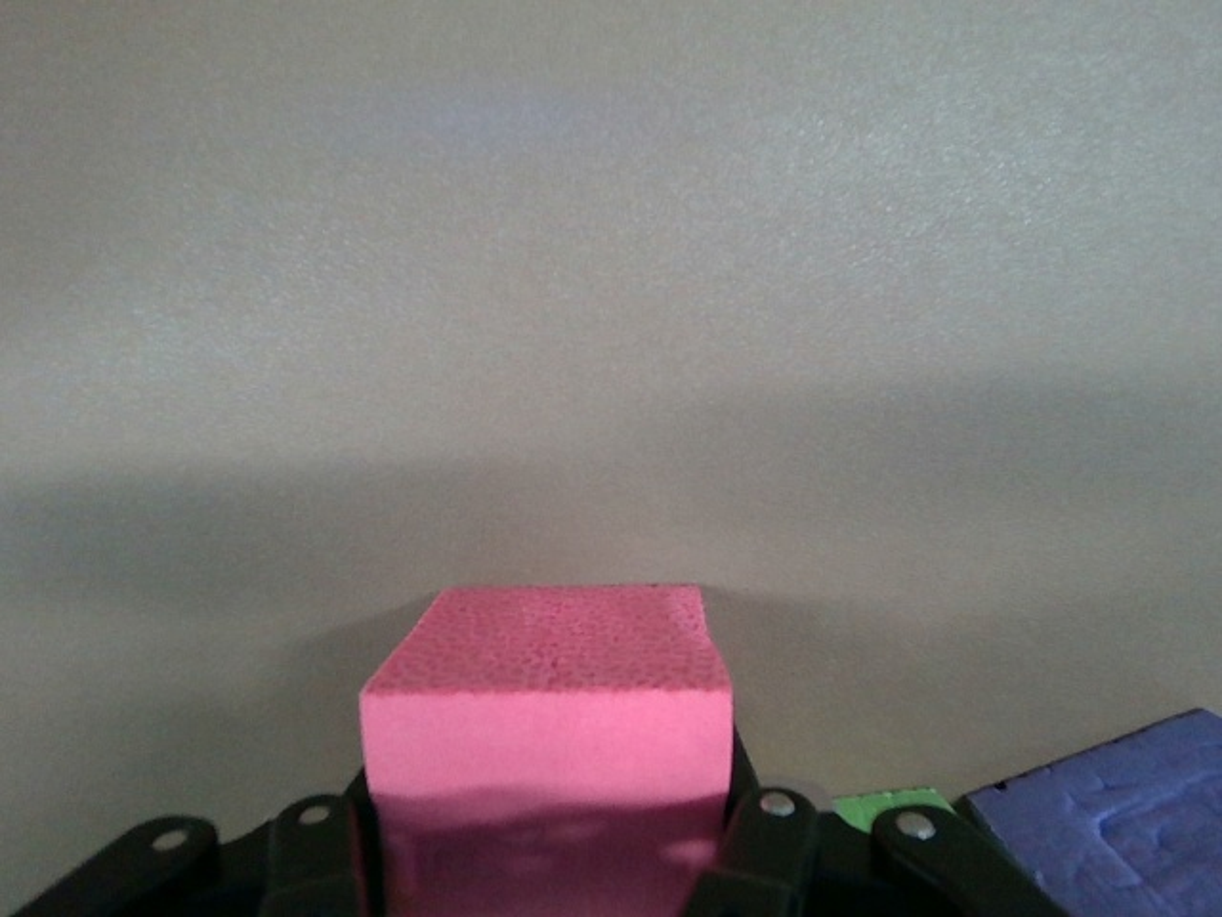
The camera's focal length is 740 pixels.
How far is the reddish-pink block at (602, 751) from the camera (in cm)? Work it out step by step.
Real span ~ 5.7 cm
Endpoints: (365, 751), (730, 751)
Span in pixels = 730 - 365 = 365 px
Distance = focal length * real span / span in pixels = 740 * 5.7 / 365 = 11.6 cm
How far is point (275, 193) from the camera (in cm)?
15.9
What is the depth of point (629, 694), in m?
0.113
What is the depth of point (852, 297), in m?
0.164
